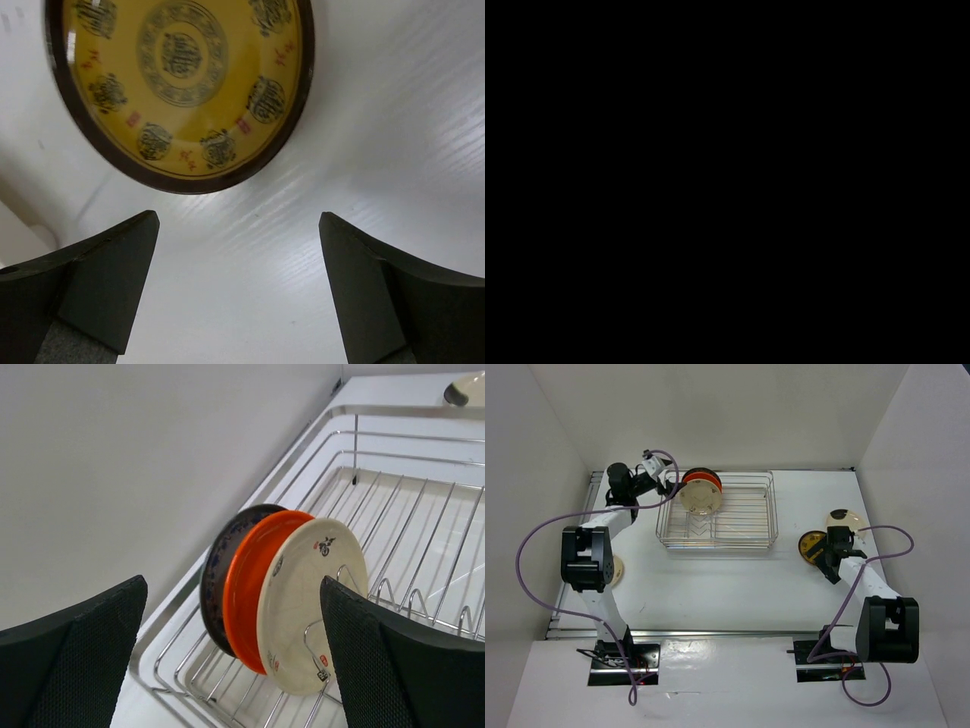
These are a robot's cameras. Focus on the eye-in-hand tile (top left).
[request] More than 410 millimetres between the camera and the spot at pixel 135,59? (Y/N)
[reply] N
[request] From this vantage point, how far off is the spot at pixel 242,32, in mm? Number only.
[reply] 151
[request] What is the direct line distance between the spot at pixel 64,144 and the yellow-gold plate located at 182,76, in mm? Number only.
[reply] 110
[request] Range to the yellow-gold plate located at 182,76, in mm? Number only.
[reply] 168
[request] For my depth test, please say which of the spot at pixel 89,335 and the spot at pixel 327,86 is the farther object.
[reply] spot at pixel 327,86
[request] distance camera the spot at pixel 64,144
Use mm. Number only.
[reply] 212
